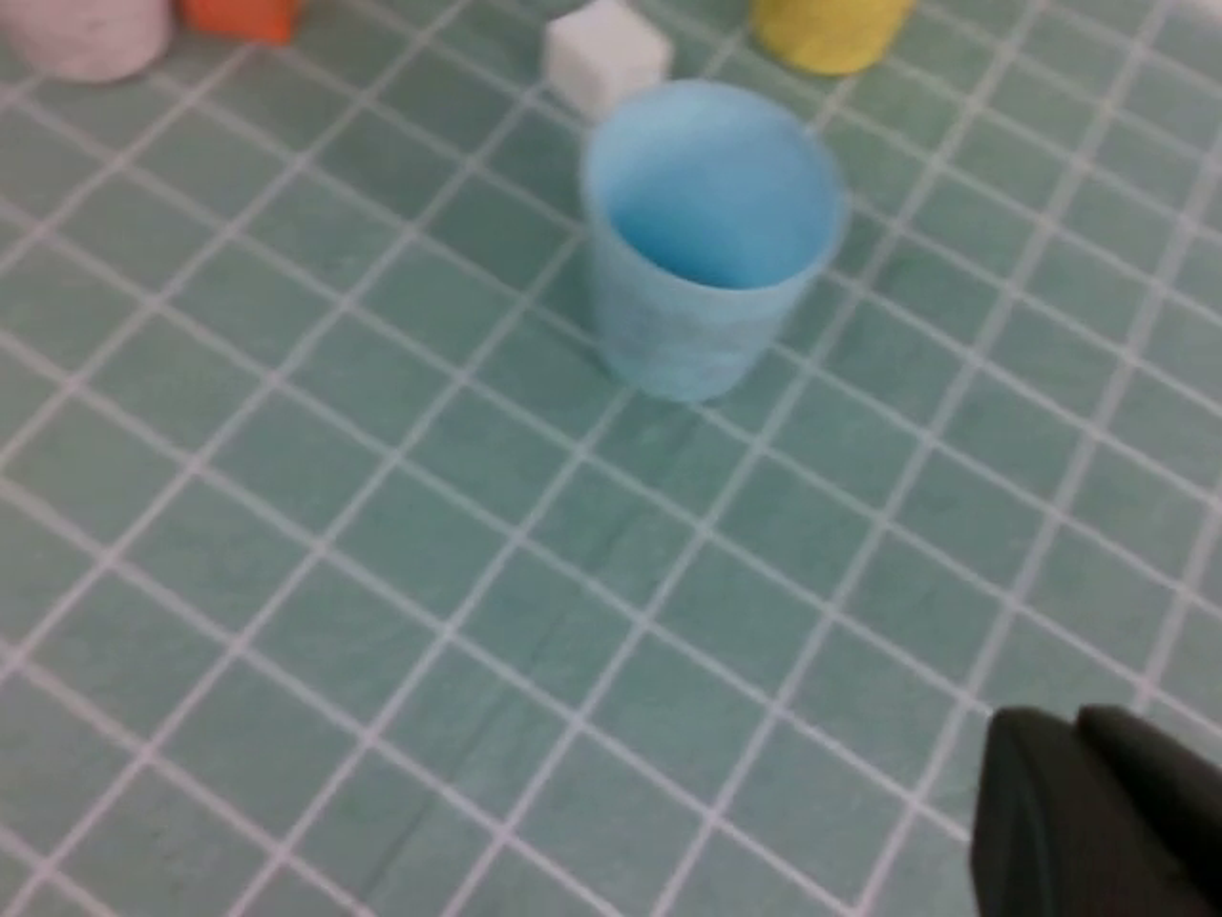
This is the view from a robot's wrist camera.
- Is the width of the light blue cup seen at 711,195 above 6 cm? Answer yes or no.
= Yes
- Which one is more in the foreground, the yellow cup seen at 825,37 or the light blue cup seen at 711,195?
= light blue cup
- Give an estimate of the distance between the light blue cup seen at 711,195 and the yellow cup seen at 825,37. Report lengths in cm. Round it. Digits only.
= 13
